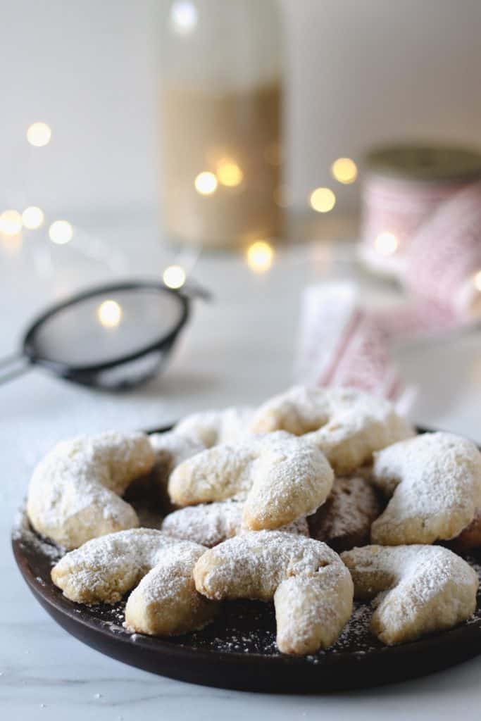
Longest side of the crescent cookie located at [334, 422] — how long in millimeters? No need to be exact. 62 millimeters
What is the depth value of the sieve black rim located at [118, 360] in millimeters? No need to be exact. 735 millimeters
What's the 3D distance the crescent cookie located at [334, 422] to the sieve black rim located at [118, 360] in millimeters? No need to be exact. 179 millimeters
